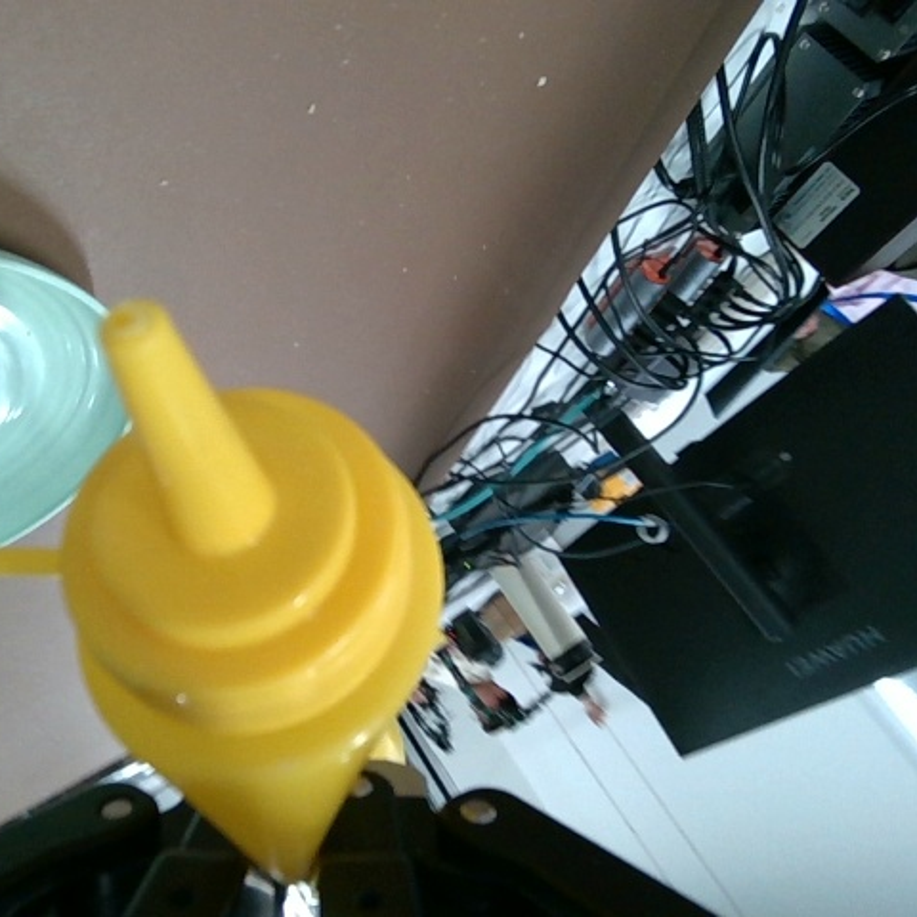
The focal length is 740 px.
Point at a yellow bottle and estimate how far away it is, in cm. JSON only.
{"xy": [251, 562], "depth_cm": 8.4}
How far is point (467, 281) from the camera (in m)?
0.461
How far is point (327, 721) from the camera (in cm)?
8.6
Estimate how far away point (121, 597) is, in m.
0.084
